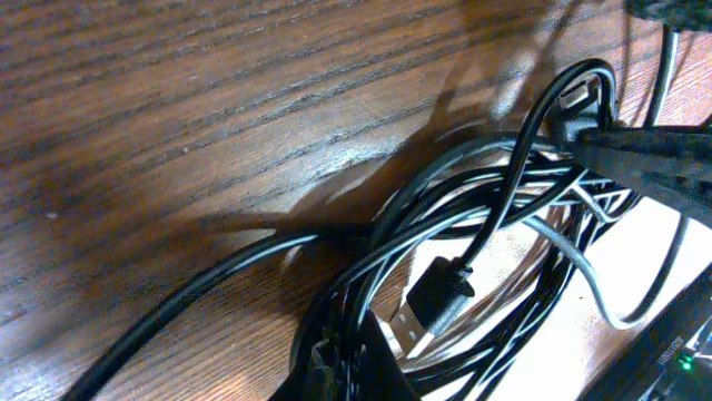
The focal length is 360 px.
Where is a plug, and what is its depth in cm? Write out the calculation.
Position in the image: (441, 293)
Edge pixels: (411, 289), (450, 322)
Span in the image = √((450 − 411)² + (322 − 289)²) = 51 px
Real span ≈ 1.3 cm
Distance from the camera = focal length × real span ÷ span in the image = 360 × 1.3 ÷ 51 = 9.2 cm
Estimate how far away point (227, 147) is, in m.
0.064
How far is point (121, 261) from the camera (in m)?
0.062
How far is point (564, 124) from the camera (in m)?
0.112
